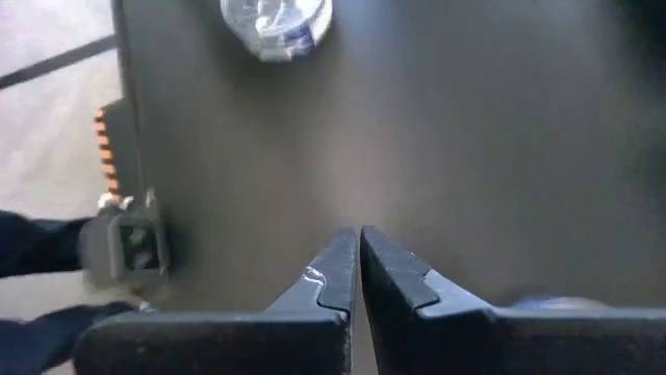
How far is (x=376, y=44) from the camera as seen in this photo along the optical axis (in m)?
0.275

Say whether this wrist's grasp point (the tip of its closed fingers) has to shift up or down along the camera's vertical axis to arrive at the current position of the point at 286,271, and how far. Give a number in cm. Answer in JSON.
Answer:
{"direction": "down", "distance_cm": 4.4}

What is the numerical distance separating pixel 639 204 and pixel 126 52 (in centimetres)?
43.2

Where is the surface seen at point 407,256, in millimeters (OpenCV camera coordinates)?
(18, 16, 81)

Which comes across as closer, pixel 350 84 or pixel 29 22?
pixel 350 84

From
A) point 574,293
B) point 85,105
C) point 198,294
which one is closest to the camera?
point 574,293

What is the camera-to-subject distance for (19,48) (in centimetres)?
145.9

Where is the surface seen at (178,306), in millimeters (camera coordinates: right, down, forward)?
(-120, 93, 263)

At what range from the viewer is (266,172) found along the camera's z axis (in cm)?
27.1

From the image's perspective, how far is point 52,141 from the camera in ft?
4.350

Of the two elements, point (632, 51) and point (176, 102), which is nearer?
point (632, 51)

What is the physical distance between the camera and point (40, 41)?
1444 mm

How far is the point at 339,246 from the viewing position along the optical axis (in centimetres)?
8.8

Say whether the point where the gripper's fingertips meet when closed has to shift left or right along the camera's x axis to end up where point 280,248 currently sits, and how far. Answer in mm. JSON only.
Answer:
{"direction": "left", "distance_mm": 49}

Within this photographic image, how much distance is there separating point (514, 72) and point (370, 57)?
0.357 feet

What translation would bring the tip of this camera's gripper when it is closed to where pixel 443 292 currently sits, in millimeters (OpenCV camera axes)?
(11, 1, -45)

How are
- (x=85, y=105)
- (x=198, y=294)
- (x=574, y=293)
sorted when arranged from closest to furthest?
(x=574, y=293), (x=198, y=294), (x=85, y=105)

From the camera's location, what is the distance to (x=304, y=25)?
0.261 metres

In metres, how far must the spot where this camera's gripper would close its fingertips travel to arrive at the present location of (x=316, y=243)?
0.146

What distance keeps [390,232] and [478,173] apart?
0.246 feet

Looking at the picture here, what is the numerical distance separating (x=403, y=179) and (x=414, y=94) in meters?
0.068

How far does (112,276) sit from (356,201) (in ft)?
0.554

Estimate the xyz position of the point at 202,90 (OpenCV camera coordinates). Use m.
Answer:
(-0.114, -0.087, 0.298)

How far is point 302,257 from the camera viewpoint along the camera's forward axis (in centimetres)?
25.2

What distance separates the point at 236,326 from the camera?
0.034 metres

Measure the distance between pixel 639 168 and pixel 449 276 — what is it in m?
0.143

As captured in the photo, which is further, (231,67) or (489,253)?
(231,67)
